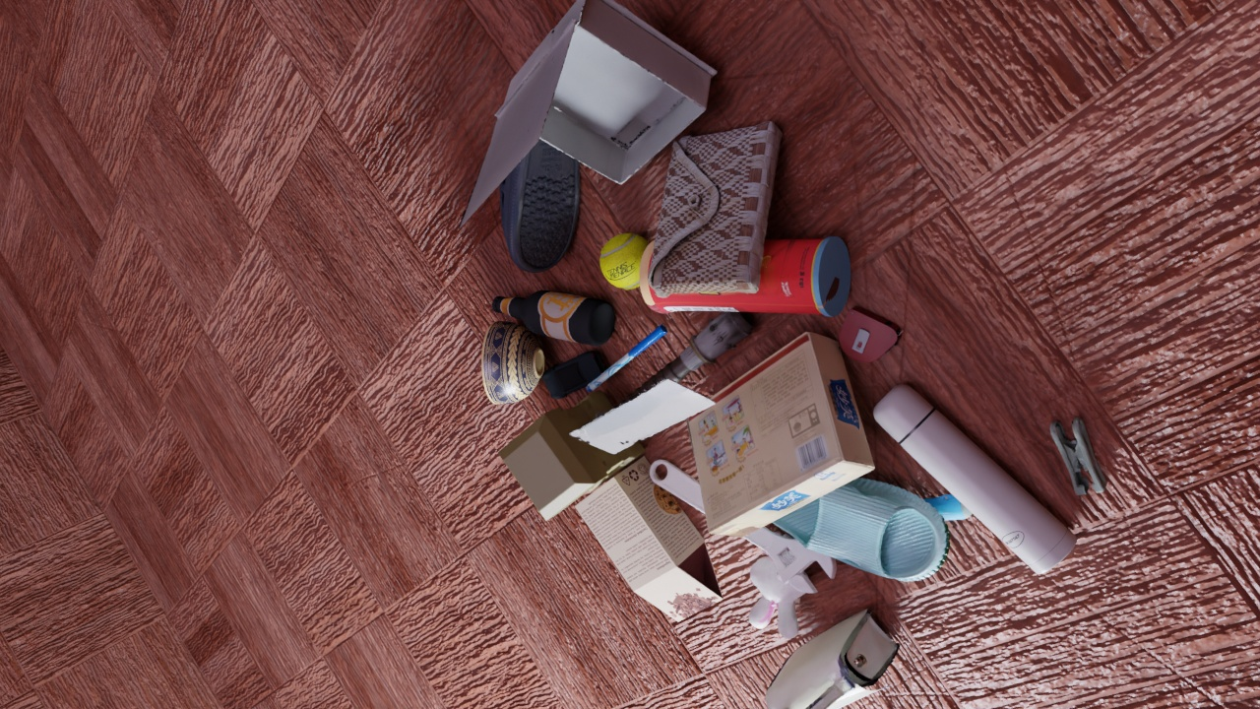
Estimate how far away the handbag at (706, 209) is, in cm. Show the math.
Opposite edges: (724, 130), (701, 293)
Real span ≈ 17.1 cm
Span in the image = √((724 - 701)² + (293 - 130)²) = 165 px
Focal length ≈ 900 px
Depth = focal length × real span / span in the image = 900 × 17.1 / 165 = 93.3 cm
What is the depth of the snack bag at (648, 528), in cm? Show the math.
Opposite edges: (609, 479), (700, 611)
Real span ≈ 21.2 cm
Span in the image = √((700 - 609)² + (611 - 479)²) = 160 px
Depth = focal length × real span / span in the image = 900 × 21.2 / 160 = 119.2 cm
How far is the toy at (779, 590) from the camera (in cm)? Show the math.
Opposite edges: (779, 534), (780, 635)
Real span ≈ 12.4 cm
Span in the image = √((780 - 779)² + (635 - 534)²) = 101 px
Depth = focal length × real span / span in the image = 900 × 12.4 / 101 = 110.5 cm
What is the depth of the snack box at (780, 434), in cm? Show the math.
Opposite edges: (697, 476), (854, 395)
Real span ≈ 19.3 cm
Span in the image = √((854 - 697)² + (476 - 395)²) = 177 px
Depth = focal length × real span / span in the image = 900 × 19.3 / 177 = 98.1 cm
